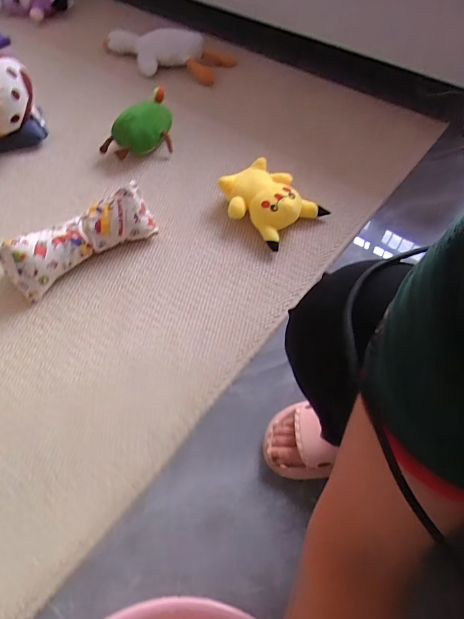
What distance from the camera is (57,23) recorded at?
168.2cm

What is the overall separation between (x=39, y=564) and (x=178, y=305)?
482 millimetres

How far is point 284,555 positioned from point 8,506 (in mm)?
431

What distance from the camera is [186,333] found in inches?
30.92

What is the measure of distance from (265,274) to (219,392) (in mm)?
299

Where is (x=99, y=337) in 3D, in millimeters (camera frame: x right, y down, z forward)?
(-259, 54, 782)

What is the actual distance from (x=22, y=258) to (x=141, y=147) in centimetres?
51.0

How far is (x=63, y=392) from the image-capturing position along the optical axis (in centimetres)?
71.1

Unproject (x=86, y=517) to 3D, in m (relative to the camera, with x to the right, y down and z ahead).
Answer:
(-0.227, 0.325, 0.622)

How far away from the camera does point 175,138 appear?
3.656 feet

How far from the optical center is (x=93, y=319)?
2.630ft

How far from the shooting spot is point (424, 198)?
105.1 centimetres

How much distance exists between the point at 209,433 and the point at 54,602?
31.0 centimetres

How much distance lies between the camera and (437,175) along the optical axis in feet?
3.71

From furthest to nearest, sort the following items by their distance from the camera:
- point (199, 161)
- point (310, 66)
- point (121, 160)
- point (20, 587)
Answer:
point (310, 66) > point (199, 161) > point (121, 160) > point (20, 587)

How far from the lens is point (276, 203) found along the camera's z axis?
2.903 feet

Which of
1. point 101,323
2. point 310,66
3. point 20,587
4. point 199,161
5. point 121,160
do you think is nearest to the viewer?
point 20,587

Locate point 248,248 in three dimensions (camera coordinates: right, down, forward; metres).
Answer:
(0.037, -0.137, 0.905)

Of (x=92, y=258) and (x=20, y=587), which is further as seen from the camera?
(x=92, y=258)

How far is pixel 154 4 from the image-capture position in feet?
5.79

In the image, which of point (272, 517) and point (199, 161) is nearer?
point (272, 517)

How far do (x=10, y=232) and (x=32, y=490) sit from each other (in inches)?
24.24

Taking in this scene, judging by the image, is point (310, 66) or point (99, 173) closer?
point (99, 173)
